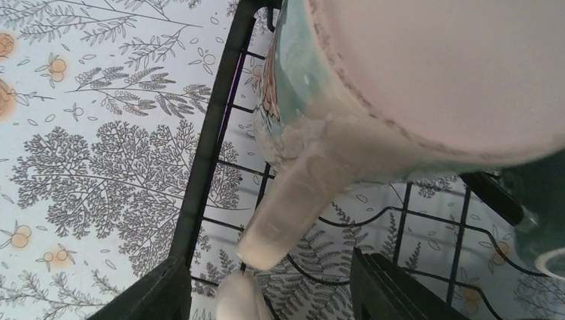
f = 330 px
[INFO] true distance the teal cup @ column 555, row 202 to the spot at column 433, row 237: 89 millimetres
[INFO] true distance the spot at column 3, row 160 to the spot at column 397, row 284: 259 millimetres
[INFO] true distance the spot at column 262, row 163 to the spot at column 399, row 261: 116 millimetres
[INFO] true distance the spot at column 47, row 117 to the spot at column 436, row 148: 248 millimetres
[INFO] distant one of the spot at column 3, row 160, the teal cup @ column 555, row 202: The spot at column 3, row 160
